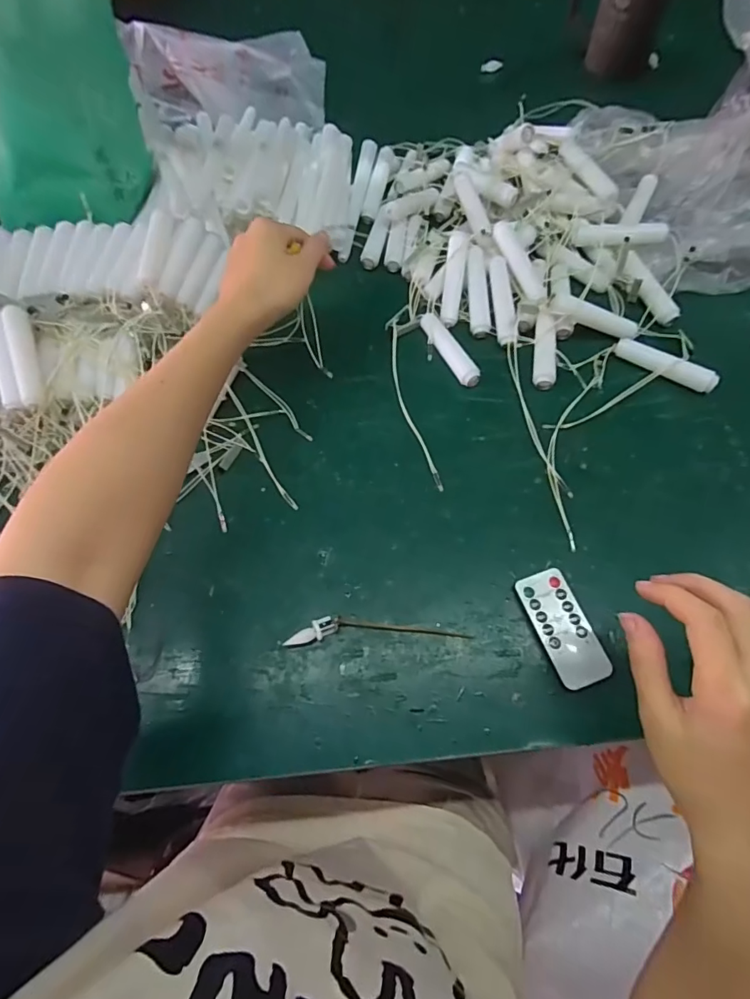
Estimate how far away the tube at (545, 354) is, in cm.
45.7
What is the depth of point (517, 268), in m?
0.470
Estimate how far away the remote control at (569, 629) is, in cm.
36.0
